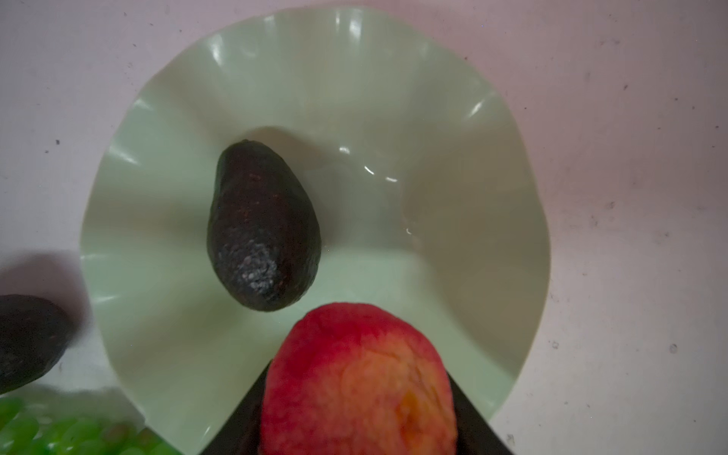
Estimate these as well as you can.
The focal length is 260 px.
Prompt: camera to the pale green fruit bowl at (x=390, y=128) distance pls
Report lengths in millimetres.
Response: I'd say 154 millimetres.

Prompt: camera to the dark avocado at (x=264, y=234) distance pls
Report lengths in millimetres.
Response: I'd say 126 millimetres.

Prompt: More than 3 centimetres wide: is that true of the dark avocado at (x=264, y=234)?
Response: yes

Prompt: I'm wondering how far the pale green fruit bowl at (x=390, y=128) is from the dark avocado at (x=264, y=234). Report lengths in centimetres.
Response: The distance is about 9.3 centimetres.

